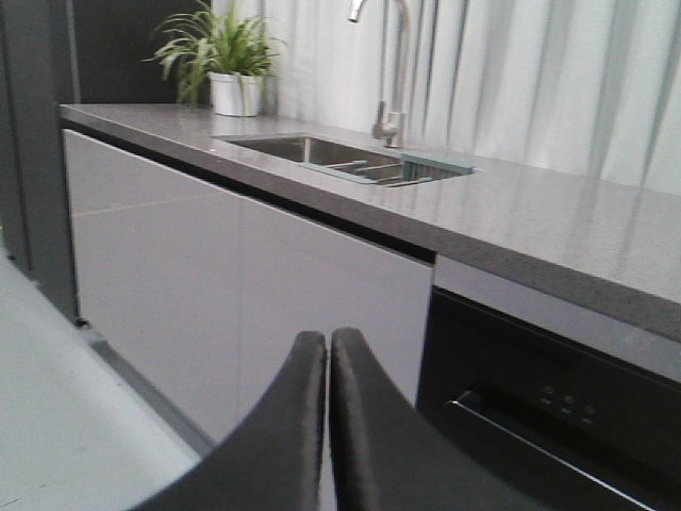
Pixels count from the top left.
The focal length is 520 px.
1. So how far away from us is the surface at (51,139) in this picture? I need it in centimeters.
170.1
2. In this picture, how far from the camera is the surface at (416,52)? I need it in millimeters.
1429
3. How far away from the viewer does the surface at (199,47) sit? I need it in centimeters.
157.0
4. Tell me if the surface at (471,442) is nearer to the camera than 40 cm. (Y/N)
N
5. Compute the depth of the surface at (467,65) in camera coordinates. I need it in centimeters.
133.0
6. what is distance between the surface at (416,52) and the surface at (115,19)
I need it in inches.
37.5
